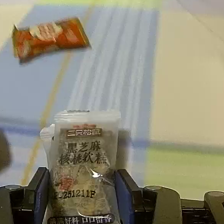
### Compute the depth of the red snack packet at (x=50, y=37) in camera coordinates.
Approx. 24.3 centimeters.

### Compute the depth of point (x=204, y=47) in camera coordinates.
Approx. 25.8 centimeters.

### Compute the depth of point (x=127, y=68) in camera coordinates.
Approx. 23.8 centimeters.

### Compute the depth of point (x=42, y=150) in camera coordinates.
Approx. 18.7 centimeters.

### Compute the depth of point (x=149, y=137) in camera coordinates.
Approx. 19.4 centimeters.

